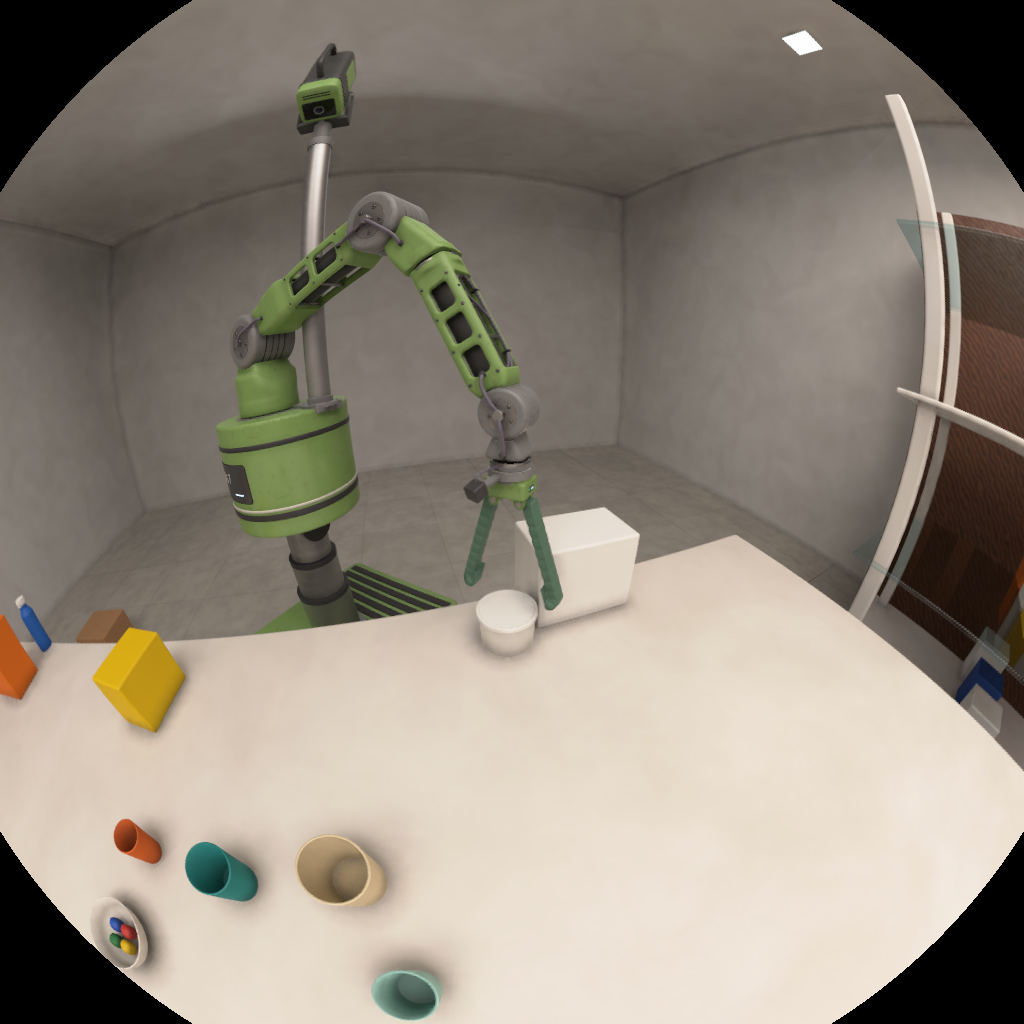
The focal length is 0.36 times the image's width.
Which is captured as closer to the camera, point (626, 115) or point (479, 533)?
point (479, 533)

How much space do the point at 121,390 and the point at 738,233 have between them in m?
6.953

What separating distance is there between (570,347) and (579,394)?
0.631m

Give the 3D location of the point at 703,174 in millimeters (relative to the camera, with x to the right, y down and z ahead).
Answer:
(1966, -3466, 2198)

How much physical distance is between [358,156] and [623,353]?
4051 mm

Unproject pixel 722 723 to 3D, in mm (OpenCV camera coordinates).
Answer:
(351, 353, 464)

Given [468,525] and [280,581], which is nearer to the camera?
[280,581]

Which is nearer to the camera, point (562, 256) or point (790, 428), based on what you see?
point (790, 428)

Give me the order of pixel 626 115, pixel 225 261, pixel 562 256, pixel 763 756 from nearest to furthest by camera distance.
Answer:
pixel 763 756
pixel 626 115
pixel 225 261
pixel 562 256

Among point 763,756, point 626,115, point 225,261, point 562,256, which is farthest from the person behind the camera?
point 562,256

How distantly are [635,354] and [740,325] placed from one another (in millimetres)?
1702

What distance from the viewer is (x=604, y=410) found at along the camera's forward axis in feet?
15.457

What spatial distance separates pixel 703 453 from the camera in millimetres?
3446

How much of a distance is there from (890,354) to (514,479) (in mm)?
2904

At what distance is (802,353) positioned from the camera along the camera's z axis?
6.803ft

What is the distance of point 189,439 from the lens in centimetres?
304.6

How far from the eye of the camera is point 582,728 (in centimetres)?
49.4

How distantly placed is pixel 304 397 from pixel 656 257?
4.348 m

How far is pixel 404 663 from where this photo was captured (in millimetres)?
618

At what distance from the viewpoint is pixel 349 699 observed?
530 mm

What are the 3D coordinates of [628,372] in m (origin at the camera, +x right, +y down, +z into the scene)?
(1.541, -1.846, 4.406)

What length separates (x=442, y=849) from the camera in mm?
314

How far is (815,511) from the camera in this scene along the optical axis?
225.0 centimetres
